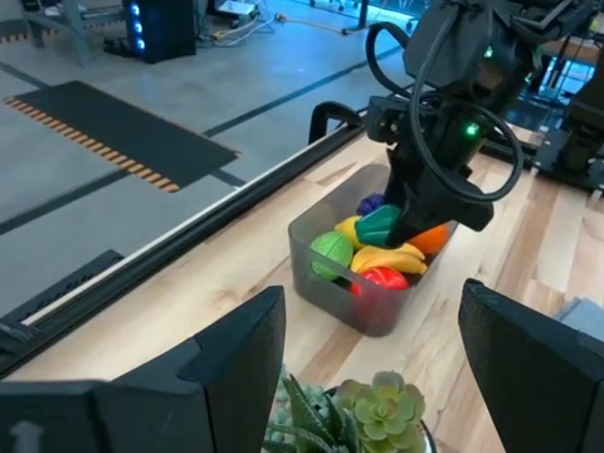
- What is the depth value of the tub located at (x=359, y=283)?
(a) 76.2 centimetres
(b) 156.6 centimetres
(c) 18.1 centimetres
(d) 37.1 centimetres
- d
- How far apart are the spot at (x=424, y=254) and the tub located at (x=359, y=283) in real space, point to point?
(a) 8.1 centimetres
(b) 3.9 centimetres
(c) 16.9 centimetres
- c
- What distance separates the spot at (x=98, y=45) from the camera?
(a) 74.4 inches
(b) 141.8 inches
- b
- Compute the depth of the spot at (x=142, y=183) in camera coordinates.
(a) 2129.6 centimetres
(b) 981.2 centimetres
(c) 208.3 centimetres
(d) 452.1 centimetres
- c
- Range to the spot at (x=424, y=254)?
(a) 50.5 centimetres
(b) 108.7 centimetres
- a
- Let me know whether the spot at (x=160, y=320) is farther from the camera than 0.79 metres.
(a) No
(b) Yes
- a
